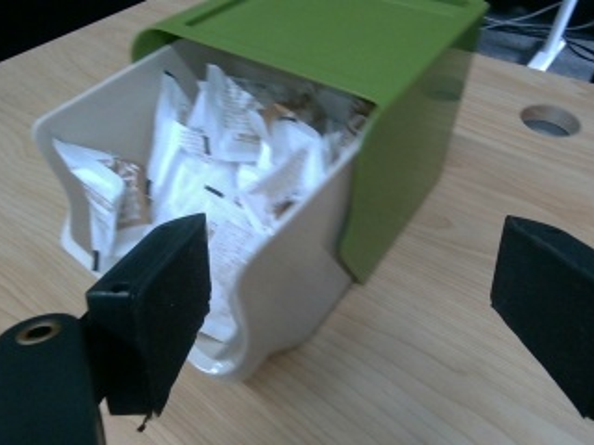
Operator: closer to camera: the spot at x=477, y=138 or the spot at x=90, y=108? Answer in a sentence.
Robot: Checking the spot at x=477, y=138 against the spot at x=90, y=108, the one with less depth is the spot at x=90, y=108.
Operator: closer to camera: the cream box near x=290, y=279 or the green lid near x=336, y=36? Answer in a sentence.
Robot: Checking the cream box near x=290, y=279 against the green lid near x=336, y=36, the one with less depth is the cream box.
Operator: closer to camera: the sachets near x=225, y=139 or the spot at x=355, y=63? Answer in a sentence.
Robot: Checking the sachets near x=225, y=139 against the spot at x=355, y=63, the one with less depth is the spot at x=355, y=63.
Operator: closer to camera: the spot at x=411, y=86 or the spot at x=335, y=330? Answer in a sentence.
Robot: Checking the spot at x=411, y=86 against the spot at x=335, y=330, the one with less depth is the spot at x=411, y=86.
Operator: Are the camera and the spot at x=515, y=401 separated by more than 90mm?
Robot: Yes.
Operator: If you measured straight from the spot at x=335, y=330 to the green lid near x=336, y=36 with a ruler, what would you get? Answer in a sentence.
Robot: The 3D distance between the spot at x=335, y=330 and the green lid near x=336, y=36 comes to 159mm.
